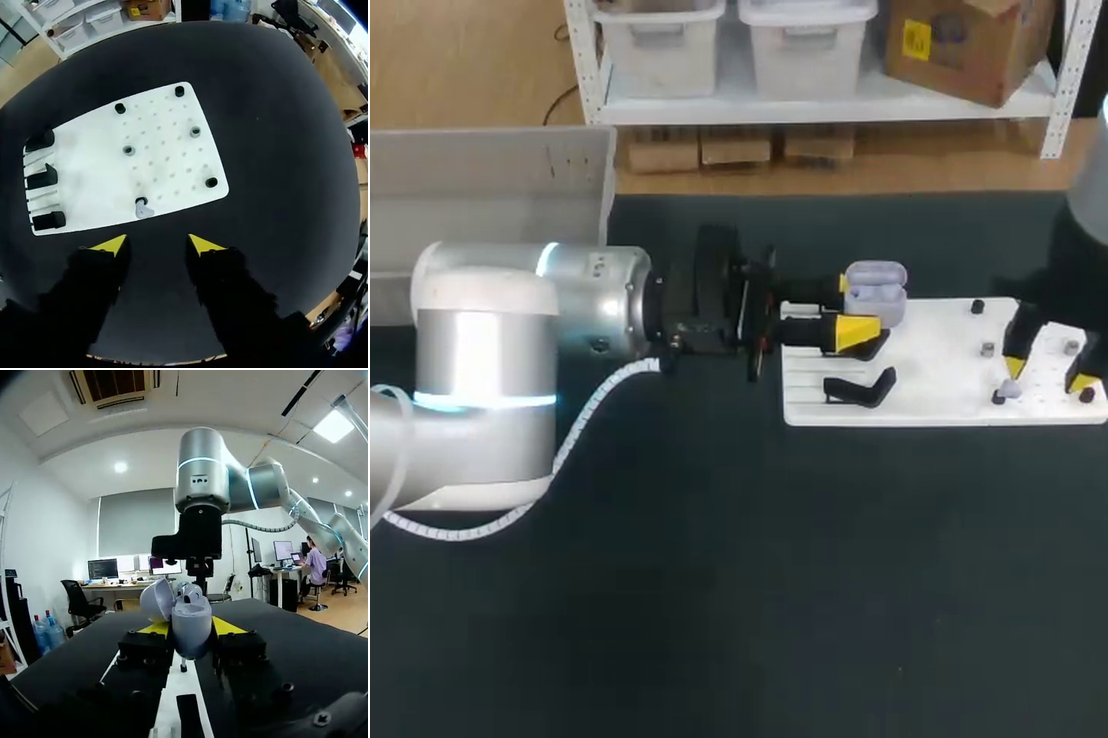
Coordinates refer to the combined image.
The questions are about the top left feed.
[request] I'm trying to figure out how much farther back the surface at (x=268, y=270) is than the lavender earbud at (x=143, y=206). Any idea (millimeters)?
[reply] 37 millimetres.
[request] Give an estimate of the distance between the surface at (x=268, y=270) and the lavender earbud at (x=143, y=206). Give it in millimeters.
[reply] 196 millimetres.
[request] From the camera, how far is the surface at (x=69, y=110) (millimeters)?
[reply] 188 millimetres.
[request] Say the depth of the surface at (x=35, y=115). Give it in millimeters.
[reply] 185 millimetres.
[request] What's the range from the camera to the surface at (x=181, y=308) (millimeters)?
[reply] 179 millimetres.
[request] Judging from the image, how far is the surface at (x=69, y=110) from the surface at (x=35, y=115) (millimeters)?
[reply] 96 millimetres.
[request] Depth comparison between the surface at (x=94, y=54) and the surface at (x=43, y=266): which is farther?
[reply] The surface at (x=94, y=54).
